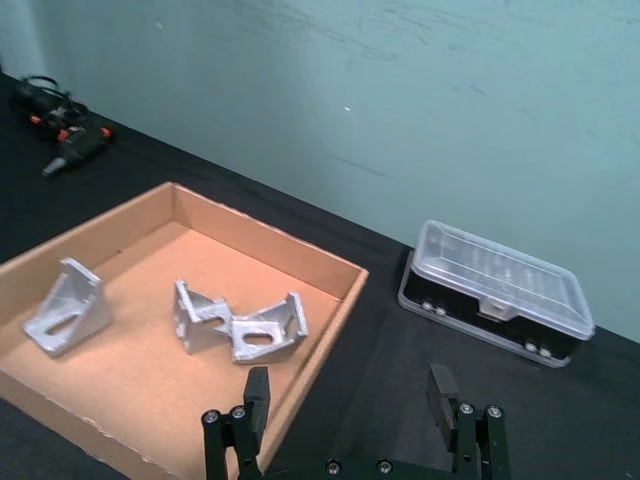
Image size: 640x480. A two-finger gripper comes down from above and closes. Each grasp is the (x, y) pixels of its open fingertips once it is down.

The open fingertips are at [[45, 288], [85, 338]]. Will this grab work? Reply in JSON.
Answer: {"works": false, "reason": "blocked"}

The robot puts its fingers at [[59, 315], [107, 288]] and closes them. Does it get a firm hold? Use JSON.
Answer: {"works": true}

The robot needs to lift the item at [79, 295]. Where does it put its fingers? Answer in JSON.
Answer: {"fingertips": [[60, 313], [121, 300]]}

